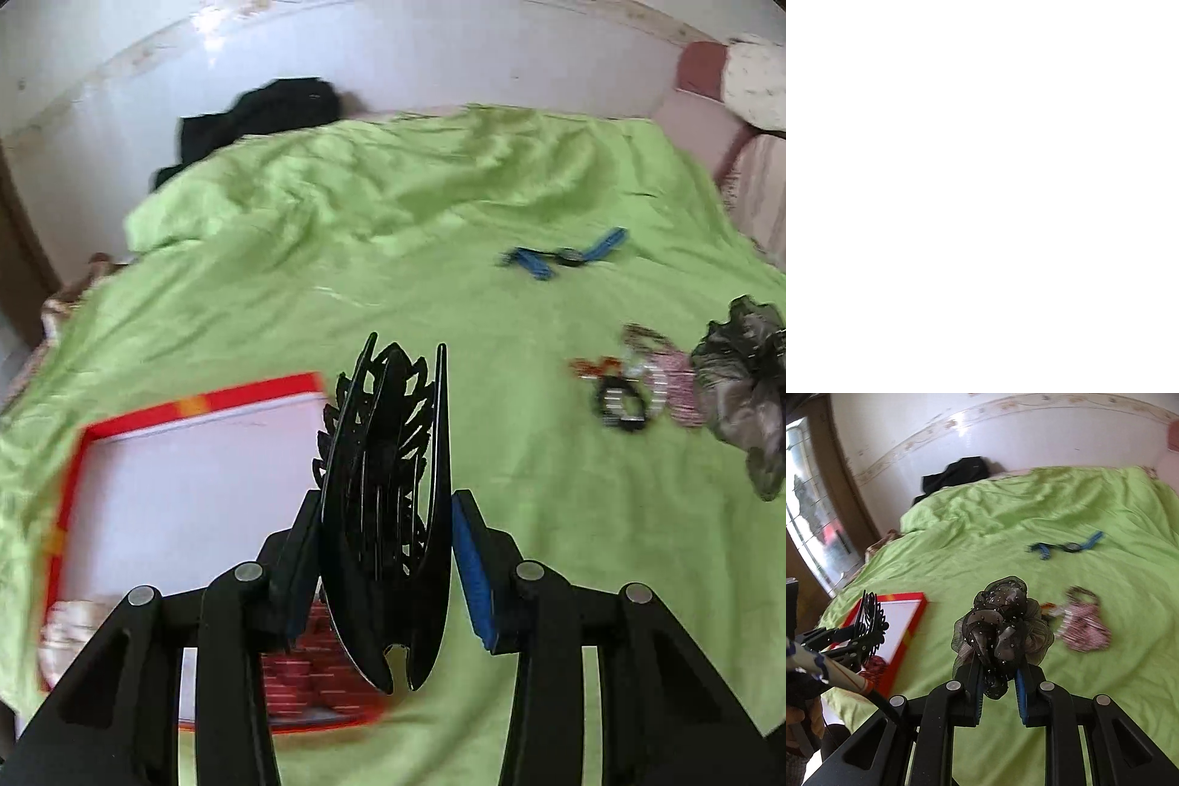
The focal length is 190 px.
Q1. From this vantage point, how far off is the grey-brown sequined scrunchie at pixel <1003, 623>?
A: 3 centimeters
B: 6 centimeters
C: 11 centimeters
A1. C

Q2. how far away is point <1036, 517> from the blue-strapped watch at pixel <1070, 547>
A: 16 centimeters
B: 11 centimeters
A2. A

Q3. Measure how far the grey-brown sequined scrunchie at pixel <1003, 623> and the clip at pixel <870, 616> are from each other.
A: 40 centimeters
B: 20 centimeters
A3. B

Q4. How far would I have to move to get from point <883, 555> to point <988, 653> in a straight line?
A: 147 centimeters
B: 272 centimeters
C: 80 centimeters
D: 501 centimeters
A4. C

